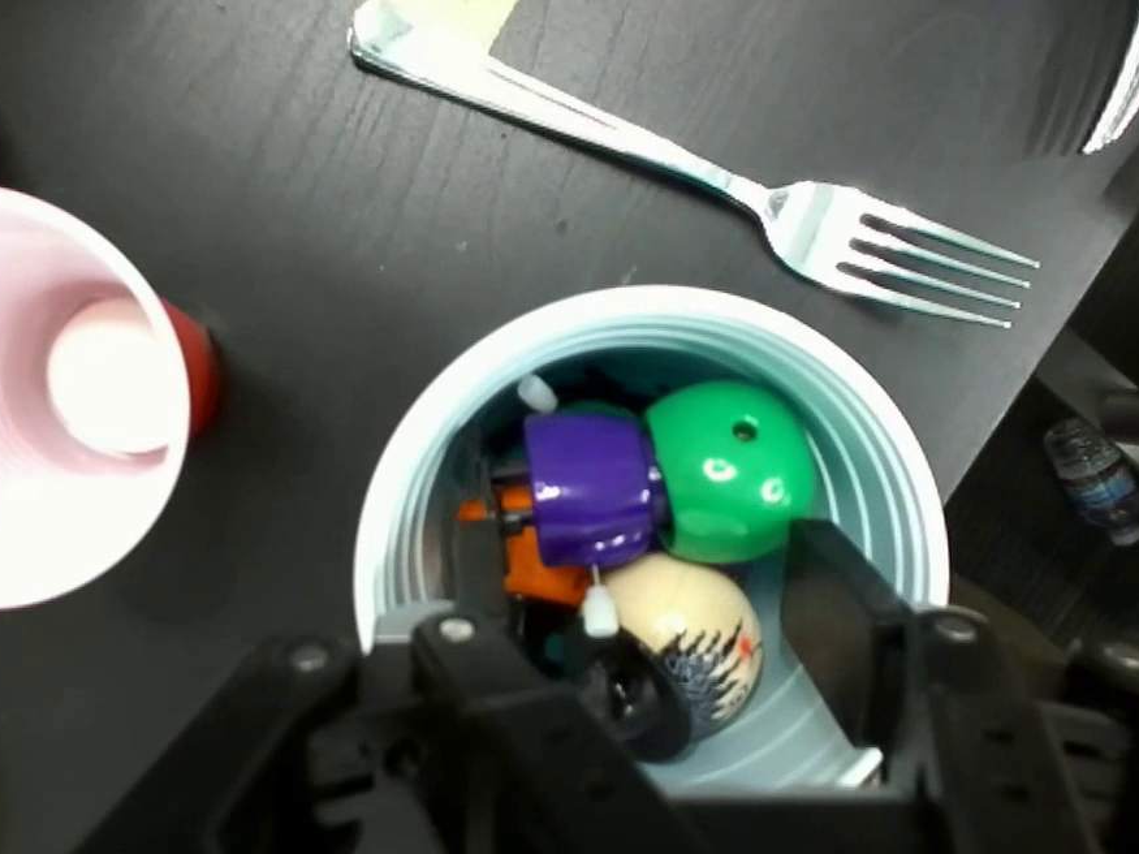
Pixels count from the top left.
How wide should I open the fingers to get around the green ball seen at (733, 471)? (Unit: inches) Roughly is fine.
1 inch
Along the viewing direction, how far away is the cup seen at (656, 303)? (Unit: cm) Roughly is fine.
16 centimeters
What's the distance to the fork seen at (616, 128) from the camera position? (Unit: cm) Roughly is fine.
26 centimeters
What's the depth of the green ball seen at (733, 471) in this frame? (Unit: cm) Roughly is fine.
16 centimeters
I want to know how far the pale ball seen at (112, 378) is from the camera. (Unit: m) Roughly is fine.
0.26 meters
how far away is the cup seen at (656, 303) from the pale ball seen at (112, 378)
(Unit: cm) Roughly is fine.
16 centimeters
